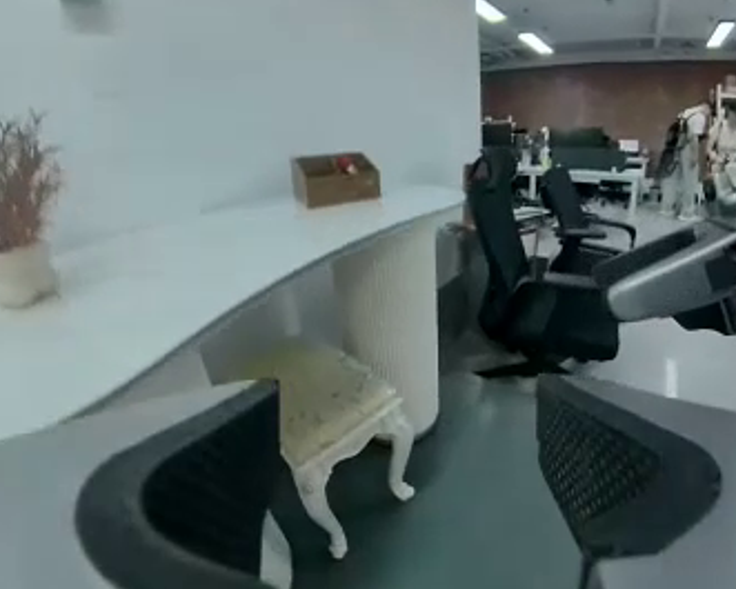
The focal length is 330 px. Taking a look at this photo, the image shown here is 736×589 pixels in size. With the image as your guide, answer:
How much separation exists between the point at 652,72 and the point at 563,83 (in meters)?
1.63

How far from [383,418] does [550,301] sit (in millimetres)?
1033

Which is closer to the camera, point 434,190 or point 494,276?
point 434,190

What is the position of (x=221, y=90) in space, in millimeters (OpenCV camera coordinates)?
(-419, -532, 776)

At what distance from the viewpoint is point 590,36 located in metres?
3.67

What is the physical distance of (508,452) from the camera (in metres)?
0.99

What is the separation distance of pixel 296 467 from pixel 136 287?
409 mm

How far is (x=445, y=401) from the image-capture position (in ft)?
4.04

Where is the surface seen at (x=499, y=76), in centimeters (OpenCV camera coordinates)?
(248.0, -412.7, 518.9)

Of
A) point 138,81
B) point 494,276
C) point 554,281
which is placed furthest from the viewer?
point 494,276

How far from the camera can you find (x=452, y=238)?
1.90 metres

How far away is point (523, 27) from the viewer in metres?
3.65

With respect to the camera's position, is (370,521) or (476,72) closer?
(370,521)

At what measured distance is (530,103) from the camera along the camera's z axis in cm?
507.0

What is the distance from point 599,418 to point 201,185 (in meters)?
0.97

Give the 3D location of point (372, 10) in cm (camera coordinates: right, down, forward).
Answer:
(-1.5, -110.0, 101.5)

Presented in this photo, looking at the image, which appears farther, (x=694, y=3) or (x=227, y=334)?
(x=694, y=3)

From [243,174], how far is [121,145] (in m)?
0.34

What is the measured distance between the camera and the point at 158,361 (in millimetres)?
304

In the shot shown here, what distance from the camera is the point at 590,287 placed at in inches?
37.97

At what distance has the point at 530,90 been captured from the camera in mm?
4972

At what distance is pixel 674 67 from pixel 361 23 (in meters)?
6.11

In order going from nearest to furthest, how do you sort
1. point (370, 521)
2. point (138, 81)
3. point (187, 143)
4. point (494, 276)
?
point (138, 81), point (187, 143), point (370, 521), point (494, 276)
